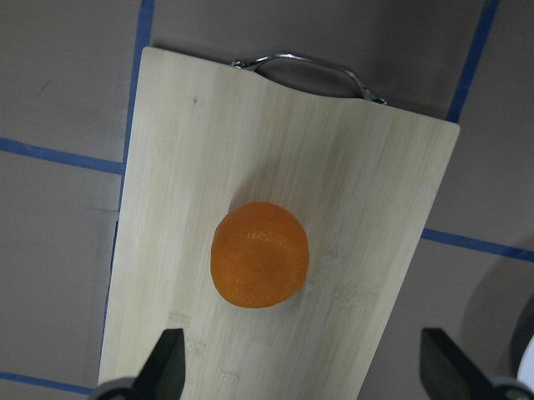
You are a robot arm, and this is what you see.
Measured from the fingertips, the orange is ninety-four millimetres away.
